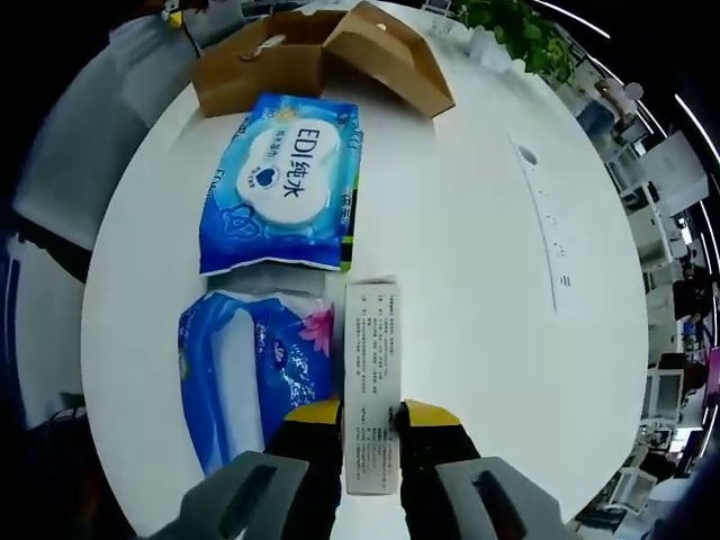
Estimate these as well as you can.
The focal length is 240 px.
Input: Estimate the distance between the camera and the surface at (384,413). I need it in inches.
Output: 4
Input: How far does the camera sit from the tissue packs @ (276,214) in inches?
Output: 6
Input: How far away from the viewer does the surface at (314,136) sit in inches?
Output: 6
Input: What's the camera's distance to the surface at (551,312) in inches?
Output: 9
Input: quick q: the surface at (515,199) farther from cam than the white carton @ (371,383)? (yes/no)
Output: yes
